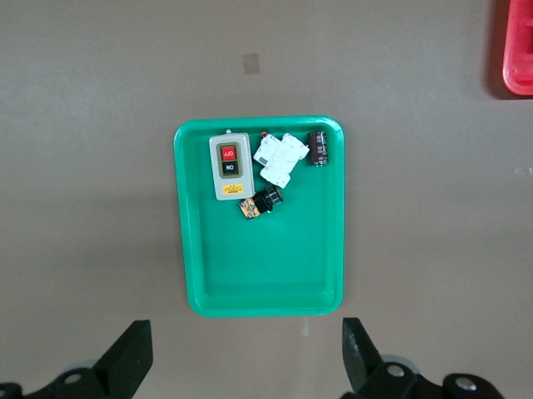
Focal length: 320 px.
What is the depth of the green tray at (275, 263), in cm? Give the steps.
Real span ≈ 33.2 cm
Edges: (258, 117), (263, 315)
Span in the image = √((263 - 258)² + (315 - 117)²) = 198 px
Distance = focal length × real span / span in the image = 320 × 33.2 / 198 = 53.7 cm
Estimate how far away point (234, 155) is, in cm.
47.5
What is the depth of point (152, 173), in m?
0.54
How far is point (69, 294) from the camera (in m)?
0.58
